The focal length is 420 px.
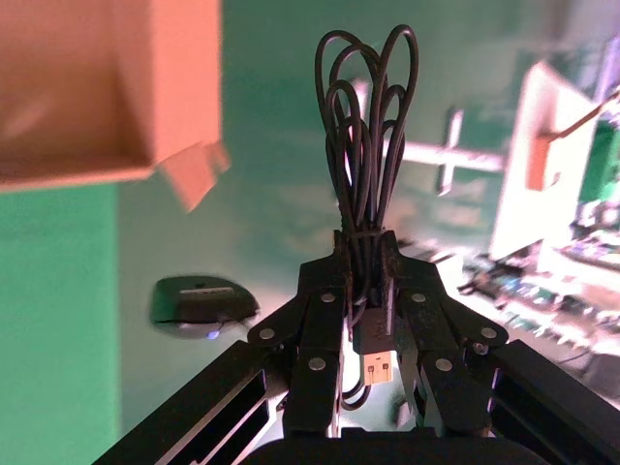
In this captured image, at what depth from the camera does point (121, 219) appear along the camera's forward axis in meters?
0.357

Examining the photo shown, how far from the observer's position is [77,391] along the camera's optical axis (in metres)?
0.366

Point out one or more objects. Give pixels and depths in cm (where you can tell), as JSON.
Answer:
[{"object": "USB plug", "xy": [376, 363]}, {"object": "black mouse", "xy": [201, 302]}, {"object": "box", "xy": [48, 87], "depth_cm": 29.7}]

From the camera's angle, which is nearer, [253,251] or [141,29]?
[141,29]

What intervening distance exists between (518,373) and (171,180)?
0.342 m

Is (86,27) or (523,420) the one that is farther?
(86,27)

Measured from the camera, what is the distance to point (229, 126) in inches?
15.78

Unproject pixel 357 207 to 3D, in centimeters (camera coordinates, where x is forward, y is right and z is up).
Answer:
(14.6, 1.7, 0.8)

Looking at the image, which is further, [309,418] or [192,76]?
[192,76]

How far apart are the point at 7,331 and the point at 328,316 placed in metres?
0.312

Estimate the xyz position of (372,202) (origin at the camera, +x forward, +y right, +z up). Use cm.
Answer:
(14.7, 2.2, 1.0)

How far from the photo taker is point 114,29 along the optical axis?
0.320m

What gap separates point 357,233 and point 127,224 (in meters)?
0.275

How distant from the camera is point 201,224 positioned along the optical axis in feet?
1.344

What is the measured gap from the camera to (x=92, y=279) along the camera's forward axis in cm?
35.3

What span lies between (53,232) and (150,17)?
0.174 meters

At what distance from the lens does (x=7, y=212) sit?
0.989 ft

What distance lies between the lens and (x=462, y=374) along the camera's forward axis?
3.29 inches
